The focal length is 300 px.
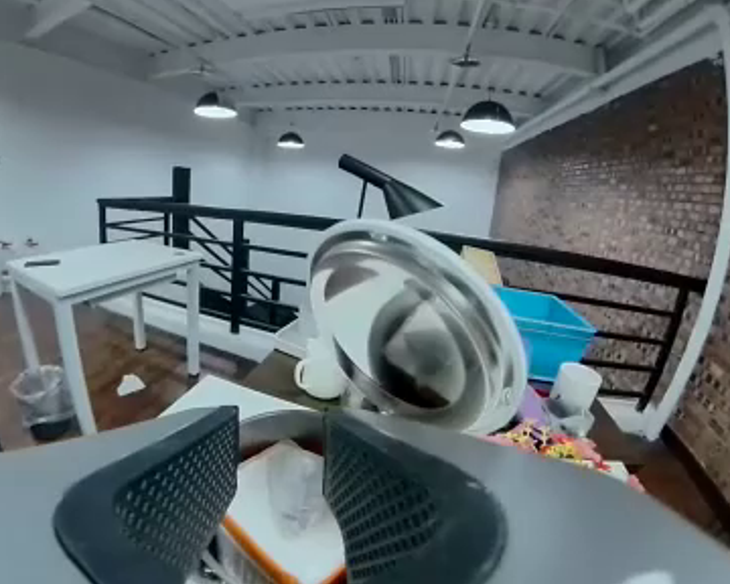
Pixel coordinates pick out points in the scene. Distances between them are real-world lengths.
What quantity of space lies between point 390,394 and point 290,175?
7.354m

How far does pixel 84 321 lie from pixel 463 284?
2913 mm

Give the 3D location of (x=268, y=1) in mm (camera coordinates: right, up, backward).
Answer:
(-648, 2466, -1850)

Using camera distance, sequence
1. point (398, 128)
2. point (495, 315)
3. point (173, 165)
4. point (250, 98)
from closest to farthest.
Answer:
point (495, 315)
point (173, 165)
point (250, 98)
point (398, 128)

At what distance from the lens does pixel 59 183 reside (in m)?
2.323

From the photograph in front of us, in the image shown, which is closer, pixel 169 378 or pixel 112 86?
pixel 169 378

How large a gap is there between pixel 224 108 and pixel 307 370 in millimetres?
3736

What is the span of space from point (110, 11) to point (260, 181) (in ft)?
16.980

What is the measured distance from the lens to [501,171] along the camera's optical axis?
6.475m

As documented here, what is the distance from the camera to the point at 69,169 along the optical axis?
2.411 metres

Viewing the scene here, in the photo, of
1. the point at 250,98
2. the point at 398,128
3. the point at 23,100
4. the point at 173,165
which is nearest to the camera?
the point at 23,100

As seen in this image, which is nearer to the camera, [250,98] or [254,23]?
[254,23]

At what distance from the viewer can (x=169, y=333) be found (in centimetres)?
206.2

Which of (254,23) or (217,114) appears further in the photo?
(217,114)

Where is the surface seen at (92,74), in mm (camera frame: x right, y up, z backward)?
(-3262, 2786, -2259)

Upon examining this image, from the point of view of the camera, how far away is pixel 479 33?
2703mm

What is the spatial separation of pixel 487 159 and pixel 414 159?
1592 millimetres

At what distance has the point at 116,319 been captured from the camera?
203.6 cm

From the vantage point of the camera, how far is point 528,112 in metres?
4.671

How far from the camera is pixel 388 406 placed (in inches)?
7.62

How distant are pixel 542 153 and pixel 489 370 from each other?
5621 millimetres

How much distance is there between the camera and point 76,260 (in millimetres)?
1027

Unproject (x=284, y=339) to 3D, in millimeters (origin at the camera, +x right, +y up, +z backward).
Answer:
(-191, -119, -728)
